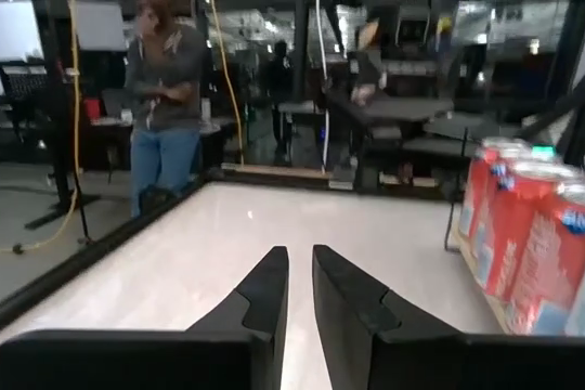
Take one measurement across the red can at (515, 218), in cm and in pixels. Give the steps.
Physical size ~ 12.9 cm
Edge pixels: (478, 281), (549, 163)
Size in pixels = sqrt((549 - 478)**2 + (281 - 163)**2) = 138 px
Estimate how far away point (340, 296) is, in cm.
7.5
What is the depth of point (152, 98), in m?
1.80
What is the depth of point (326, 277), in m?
0.08
